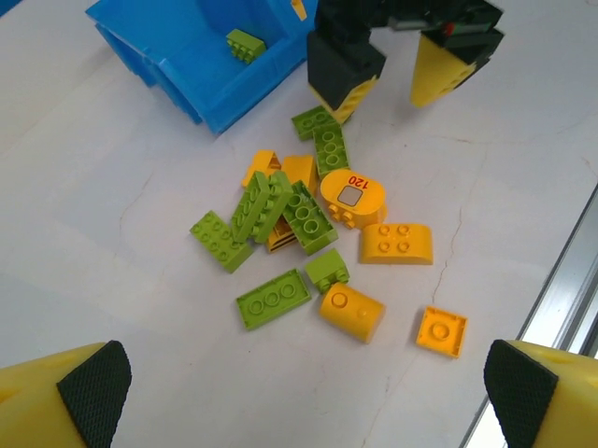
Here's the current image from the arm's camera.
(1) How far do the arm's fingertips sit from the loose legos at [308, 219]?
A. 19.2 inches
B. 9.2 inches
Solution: B.
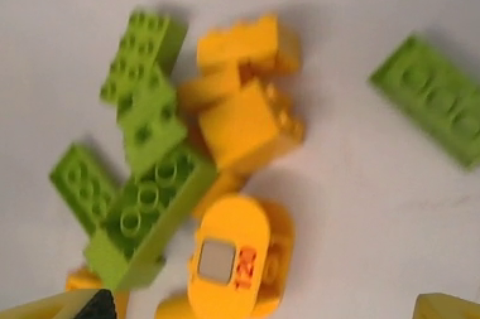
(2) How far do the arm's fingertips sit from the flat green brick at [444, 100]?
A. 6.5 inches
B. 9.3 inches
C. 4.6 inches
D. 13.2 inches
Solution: A.
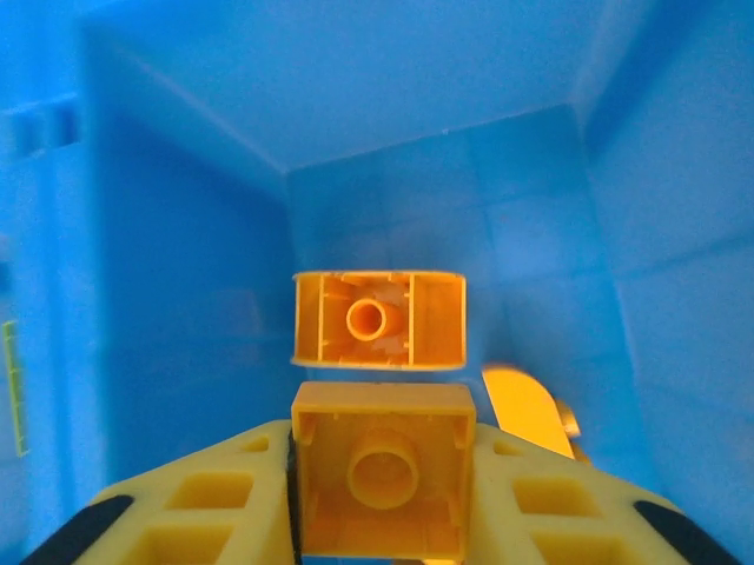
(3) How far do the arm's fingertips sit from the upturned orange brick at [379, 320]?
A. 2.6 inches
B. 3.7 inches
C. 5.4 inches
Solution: A.
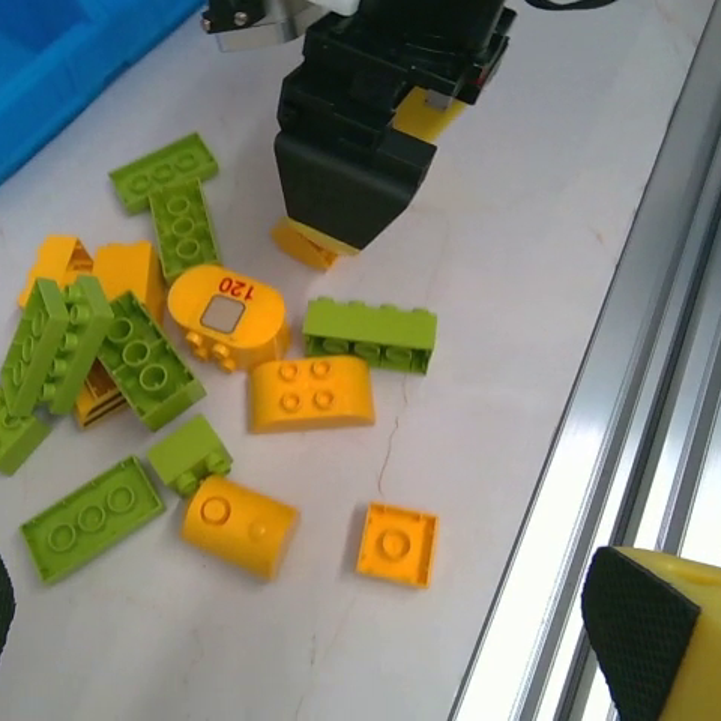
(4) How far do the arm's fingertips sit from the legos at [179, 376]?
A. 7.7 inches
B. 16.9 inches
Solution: A.
